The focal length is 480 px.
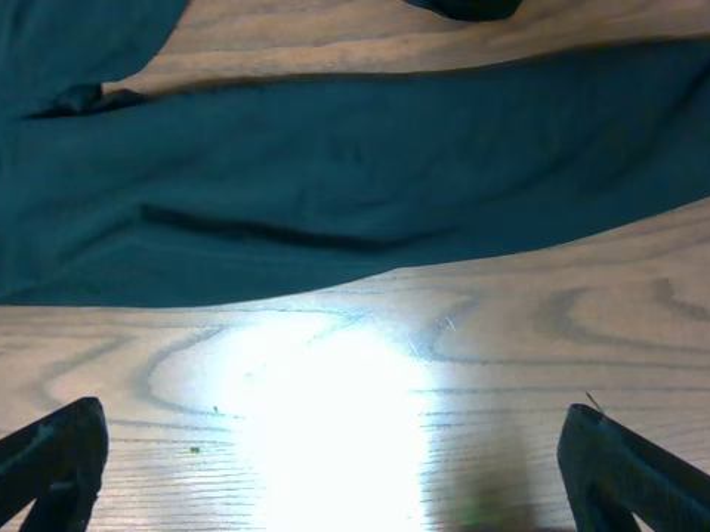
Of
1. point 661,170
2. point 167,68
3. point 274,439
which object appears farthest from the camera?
point 274,439

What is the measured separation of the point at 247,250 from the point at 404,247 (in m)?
0.118

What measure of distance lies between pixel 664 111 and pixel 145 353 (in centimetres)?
42.5

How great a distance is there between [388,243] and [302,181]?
7.9 centimetres

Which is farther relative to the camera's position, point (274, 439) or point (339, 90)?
point (274, 439)

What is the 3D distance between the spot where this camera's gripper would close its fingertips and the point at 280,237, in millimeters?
279

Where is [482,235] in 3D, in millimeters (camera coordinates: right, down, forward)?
(92, -22, 353)

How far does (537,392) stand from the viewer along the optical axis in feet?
1.197

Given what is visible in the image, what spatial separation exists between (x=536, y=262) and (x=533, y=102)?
113mm

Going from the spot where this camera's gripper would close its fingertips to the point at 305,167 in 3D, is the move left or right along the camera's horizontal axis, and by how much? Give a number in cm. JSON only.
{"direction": "left", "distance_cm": 3.2}

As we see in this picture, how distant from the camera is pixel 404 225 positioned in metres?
0.356

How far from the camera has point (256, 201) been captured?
361 mm

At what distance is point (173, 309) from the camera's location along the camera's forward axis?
38.1cm

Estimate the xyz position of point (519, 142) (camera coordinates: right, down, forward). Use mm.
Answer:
(116, -87, 344)

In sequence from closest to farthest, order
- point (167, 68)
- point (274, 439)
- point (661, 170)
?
point (661, 170)
point (167, 68)
point (274, 439)

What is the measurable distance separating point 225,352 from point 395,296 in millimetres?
143

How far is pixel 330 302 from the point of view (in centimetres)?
37.0

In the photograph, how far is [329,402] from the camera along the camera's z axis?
1.243ft

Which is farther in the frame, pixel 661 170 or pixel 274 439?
pixel 274 439

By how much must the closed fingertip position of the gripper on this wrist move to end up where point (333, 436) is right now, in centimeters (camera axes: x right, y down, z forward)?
(-1.3, 10.2, 28.7)

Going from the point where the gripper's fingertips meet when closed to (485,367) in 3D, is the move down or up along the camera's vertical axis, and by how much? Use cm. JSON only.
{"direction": "down", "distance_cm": 4.2}

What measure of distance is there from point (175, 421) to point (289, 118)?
0.859 ft

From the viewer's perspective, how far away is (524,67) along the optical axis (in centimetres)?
33.9

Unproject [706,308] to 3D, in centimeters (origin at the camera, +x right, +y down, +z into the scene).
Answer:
(24.8, 3.0, 34.8)

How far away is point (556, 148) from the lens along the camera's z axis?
1.122ft

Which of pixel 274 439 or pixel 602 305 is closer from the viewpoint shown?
pixel 602 305

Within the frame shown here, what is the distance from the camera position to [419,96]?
34.6cm
